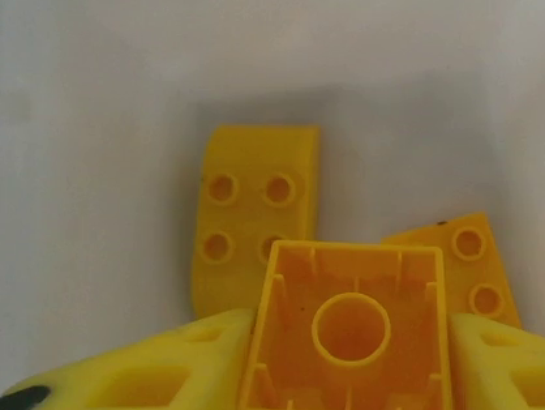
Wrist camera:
Operator: Would a left-to-right scan of this photo reach the yellow plastic brick seen at (325, 293) before the yellow lego seen at (477, 289)?
Robot: yes
Operator: Between the yellow plastic brick seen at (325, 293) and the yellow lego seen at (477, 289), which would max() with key set to pixel x return, the yellow lego seen at (477, 289) or the yellow plastic brick seen at (325, 293)?
Robot: the yellow lego
